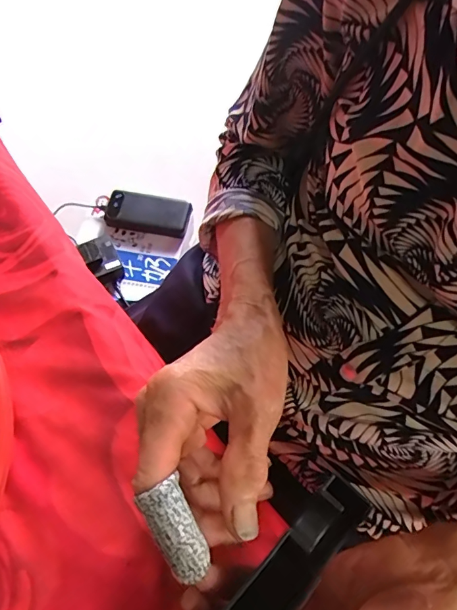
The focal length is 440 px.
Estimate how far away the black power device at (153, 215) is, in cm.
83.7
